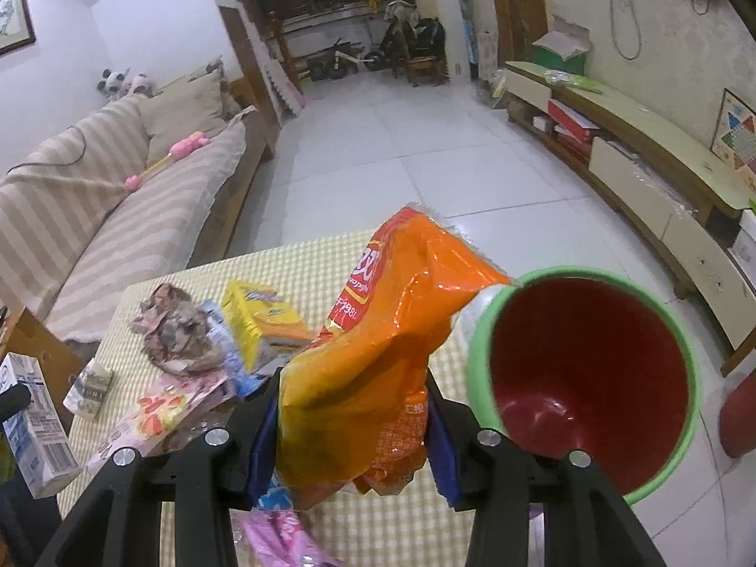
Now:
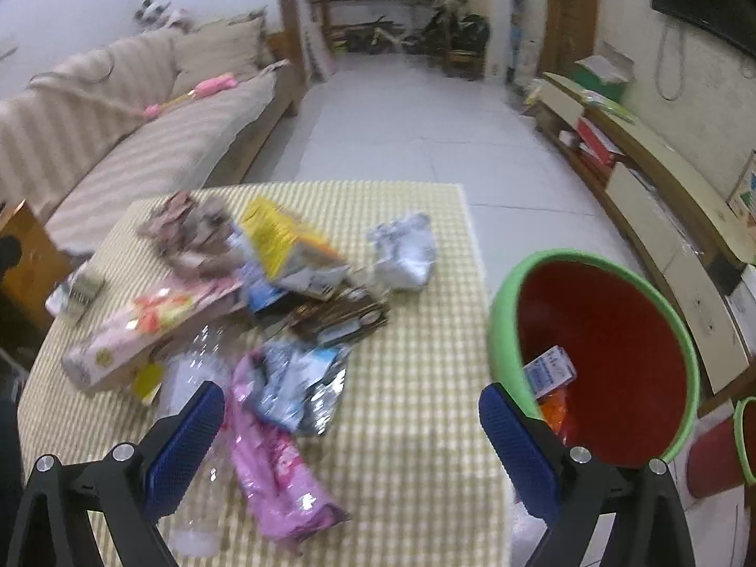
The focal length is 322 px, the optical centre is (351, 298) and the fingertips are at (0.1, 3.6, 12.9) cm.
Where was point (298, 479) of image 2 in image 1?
[298, 543]
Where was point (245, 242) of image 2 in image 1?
[225, 331]
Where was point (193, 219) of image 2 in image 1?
[169, 329]
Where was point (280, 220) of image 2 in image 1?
[248, 312]
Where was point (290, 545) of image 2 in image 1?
out of view
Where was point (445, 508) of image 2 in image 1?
[440, 551]
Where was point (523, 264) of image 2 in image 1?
[495, 302]
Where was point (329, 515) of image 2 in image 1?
out of view
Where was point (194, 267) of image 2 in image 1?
[180, 371]
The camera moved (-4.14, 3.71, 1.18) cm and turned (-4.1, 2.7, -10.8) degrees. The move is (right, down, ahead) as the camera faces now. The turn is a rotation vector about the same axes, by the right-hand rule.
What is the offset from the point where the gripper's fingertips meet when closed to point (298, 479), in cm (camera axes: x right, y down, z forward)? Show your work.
Match in image 1: (298, 543)
Lens distortion: too large to triangulate
Depth by eye ≈ 16.4 cm
Right of the camera ≈ -3.1 cm
Down from the camera ≈ 10.5 cm
Offset = (right, down, depth) - fingertips = (-3.1, 10.5, 16.4) - (0.1, 3.6, 12.9) = (-3.2, 6.9, 3.5) cm
If I closed now, would that point be between the fingertips? no
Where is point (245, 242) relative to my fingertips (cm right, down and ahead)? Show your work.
Match in image 1: (225, 331)
Lens distortion: small
Without the rotation = (225, 331) rotated by (4.1, -2.7, 10.8) degrees = (206, 282)
Parallax in y = 282 - 242 = 40 px
Pixels from centre = 282 - 298 = -16 px
Depth = (focal length × move down - pixels from centre × move ahead) / parallax = (322 × 3.71 - (-16) × 1.18) / 40 = (1194.62 - (-18.88)) / 40 = 1213.5 / 40 = 30.3 cm
Right of the camera ≈ -10.5 cm
Down from the camera ≈ -5.5 cm
Offset = (right, down, depth) - fingertips = (-10.5, -5.5, 30.3) - (0.1, 3.6, 12.9) = (-10.6, -9.1, 17.4) cm
If I closed now, would that point be between the fingertips? no
